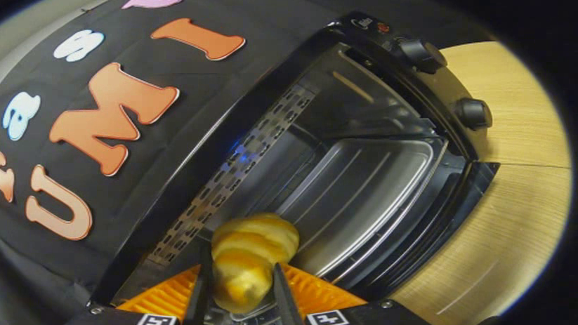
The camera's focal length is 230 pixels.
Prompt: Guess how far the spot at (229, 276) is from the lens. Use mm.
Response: The camera is 119 millimeters from the spot at (229, 276).

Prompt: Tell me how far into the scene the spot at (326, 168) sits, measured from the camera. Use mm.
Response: Looks like 242 millimeters.

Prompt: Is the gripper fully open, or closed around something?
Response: closed around something

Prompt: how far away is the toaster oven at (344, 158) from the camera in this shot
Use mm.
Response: Close to 228 millimeters.

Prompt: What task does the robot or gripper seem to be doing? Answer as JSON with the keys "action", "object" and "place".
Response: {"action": "putting in or taking out", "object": "bread roll", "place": "toaster oven"}

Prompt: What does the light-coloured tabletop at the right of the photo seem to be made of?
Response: It seems to be made of wood.

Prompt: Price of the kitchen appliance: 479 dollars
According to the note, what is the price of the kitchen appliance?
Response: 479 dollars

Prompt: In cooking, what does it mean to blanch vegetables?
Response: It means to boil them briefly and then cool them quickly, usually in ice water.

